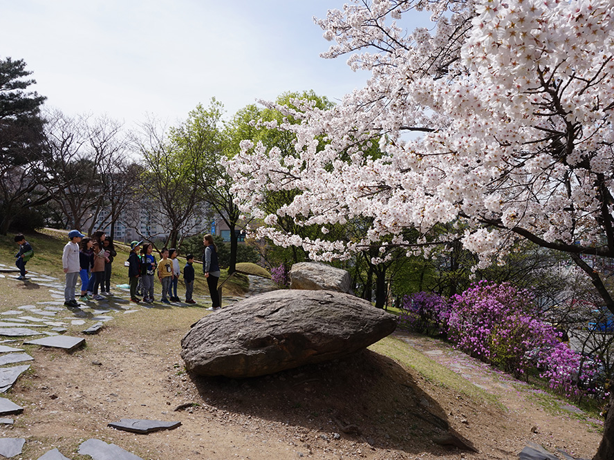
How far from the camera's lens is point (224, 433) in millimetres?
4318

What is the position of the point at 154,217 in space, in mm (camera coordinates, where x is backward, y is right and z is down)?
(-29474, -11487, -911)

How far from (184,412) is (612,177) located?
20.5 ft

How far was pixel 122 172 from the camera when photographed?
69.1 ft

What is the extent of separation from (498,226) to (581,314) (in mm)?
7970

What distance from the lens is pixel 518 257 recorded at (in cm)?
1357

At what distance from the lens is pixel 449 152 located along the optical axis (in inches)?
150

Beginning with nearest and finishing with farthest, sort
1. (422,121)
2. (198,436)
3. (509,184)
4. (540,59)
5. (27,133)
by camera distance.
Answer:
(540,59), (198,436), (509,184), (422,121), (27,133)

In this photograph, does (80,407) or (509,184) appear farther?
(509,184)

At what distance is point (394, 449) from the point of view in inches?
179

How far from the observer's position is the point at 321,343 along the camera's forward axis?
16.9 feet

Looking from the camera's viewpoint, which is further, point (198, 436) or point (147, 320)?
point (147, 320)

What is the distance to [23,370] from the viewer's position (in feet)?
15.1

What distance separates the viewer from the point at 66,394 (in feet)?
14.4

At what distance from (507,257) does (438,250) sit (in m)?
5.06

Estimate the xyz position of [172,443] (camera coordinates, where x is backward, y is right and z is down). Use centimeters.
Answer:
(-376, -129, 206)

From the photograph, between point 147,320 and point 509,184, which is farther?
point 147,320

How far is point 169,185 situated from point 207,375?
1742cm

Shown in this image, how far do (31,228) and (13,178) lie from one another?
5.62 meters

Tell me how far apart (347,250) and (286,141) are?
1196cm

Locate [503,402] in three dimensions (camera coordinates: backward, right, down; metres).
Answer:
(-7.31, 3.68, 3.23)

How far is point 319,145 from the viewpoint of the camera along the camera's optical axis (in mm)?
18499

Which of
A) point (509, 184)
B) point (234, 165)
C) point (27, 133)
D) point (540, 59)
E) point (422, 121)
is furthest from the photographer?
point (27, 133)
